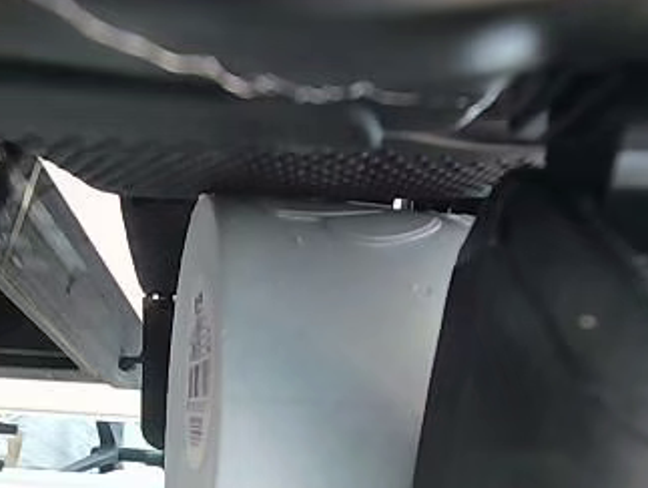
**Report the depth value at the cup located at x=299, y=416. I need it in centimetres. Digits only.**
8

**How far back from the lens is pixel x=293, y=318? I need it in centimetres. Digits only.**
8

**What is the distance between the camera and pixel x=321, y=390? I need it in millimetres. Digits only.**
82

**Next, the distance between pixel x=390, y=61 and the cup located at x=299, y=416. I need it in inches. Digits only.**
2

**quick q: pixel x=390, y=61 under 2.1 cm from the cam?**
no

